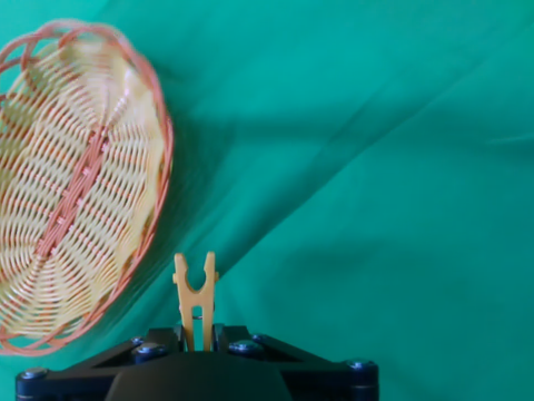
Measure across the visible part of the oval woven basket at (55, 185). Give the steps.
Actual span ≈ 21.3 cm
Edges: (8, 354), (99, 24)
Span in the image = √((99 - 8)² + (354 - 24)²) = 342 px
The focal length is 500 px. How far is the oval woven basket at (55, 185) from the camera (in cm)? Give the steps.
Distance from the camera = focal length · actual span / span in the image = 500 · 21.3 / 342 = 31.1 cm
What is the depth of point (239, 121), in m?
0.292
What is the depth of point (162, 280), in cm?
32.4
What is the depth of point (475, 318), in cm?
25.9
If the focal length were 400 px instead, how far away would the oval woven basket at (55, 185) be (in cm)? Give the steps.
Distance from the camera = focal length · actual span / span in the image = 400 · 21.3 / 342 = 24.9 cm
